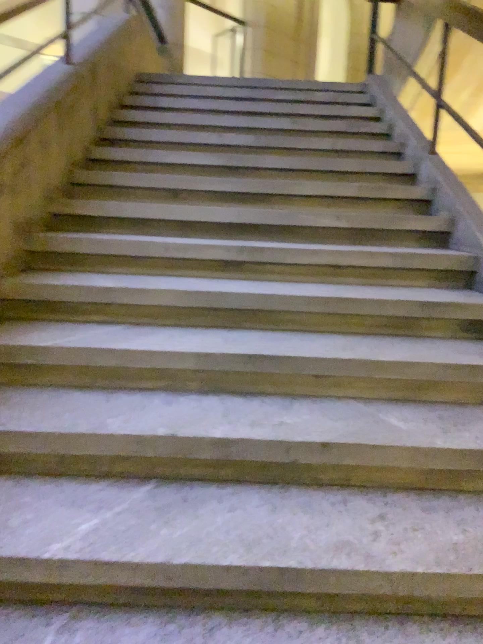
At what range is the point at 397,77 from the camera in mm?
4410

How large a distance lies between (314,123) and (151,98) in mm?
1357

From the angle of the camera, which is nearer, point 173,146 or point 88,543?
point 88,543

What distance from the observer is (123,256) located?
2357 mm

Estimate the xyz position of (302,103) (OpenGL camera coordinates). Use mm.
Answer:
(475, 1638, -4172)

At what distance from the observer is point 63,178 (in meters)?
2.83

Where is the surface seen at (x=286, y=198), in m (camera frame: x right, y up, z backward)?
(0.25, 0.62, -2.87)

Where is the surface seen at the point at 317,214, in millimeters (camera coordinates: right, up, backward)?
(383, 506, -2701)

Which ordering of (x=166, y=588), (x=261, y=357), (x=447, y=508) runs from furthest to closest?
(x=261, y=357), (x=447, y=508), (x=166, y=588)

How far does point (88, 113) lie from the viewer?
321 cm

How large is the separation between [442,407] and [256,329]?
699 millimetres

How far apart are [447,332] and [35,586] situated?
1.65m

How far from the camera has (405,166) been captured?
124 inches

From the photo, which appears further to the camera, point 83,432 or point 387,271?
point 387,271

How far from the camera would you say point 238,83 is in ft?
15.2

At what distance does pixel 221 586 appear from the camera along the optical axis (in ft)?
3.96

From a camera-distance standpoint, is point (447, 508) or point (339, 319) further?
point (339, 319)

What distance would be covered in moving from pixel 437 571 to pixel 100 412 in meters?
0.98

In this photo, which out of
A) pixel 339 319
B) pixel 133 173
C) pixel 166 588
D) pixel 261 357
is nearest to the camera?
pixel 166 588

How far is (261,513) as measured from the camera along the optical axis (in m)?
1.39

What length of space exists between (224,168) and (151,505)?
90.3 inches

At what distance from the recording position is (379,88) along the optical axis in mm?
4379

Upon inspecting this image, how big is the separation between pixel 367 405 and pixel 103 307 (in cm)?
108
